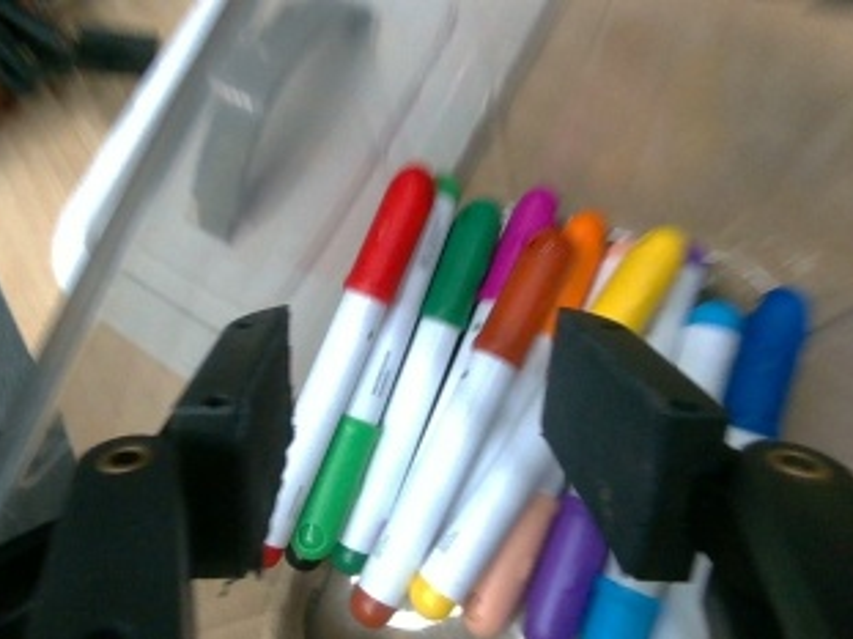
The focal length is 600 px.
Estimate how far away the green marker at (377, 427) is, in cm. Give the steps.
Physical span ≈ 12.9 cm
Endpoints: (303, 555), (497, 221)
Span in pixels = √((497 − 303)² + (555 − 221)²) = 386 px
Depth = focal length × physical span / span in pixels = 600 × 12.9 / 386 = 20.1 cm
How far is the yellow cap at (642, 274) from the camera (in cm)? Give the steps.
Physical span ≈ 1.6 cm
Endpoints: (621, 261), (667, 290)
Span in pixels = √((667 − 621)² + (290 − 261)²) = 54 px
Depth = focal length × physical span / span in pixels = 600 × 1.6 / 54 = 17.8 cm
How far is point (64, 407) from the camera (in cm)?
27.7
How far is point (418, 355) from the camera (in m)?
0.202
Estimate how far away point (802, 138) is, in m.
0.206
